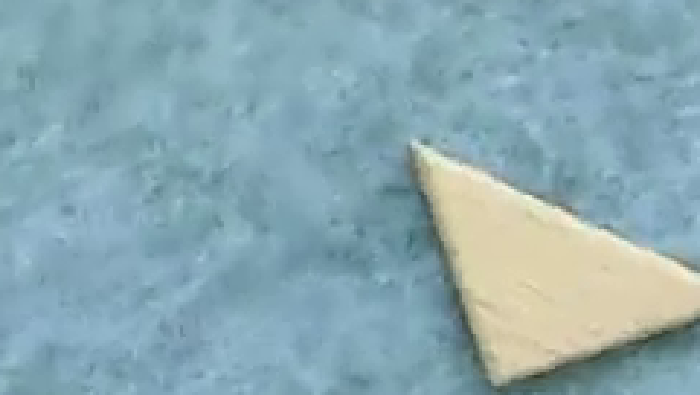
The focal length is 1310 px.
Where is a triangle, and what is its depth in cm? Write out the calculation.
Location: (553, 277)
Edges: (501, 384), (578, 218)
Apparent span = sqrt((578 - 501)^2 + (384 - 218)^2) = 183 px
True span ≈ 2.4 cm
Depth = focal length * true span / apparent span = 1310 * 2.4 / 183 = 17.2 cm
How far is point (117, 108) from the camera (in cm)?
18.0
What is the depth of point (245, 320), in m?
0.183
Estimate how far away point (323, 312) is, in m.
0.183
